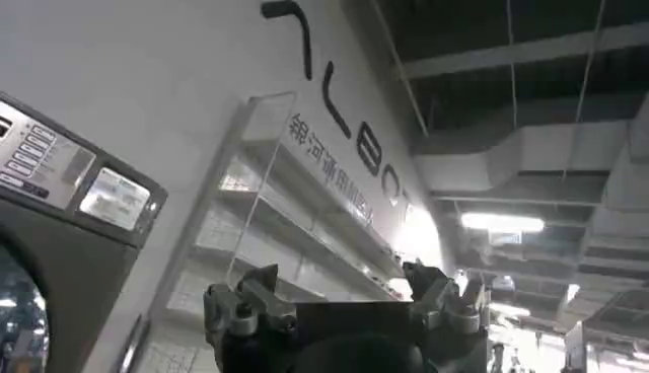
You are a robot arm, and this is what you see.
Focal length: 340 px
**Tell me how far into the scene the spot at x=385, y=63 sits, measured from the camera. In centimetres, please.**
396.0 cm

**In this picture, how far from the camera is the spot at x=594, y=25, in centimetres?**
310.8 cm

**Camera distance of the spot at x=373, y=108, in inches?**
147.9 in

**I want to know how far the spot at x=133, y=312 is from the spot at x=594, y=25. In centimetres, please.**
431.1 cm

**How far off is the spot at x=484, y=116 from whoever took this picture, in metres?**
4.835 m

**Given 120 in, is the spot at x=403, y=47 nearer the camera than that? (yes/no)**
no

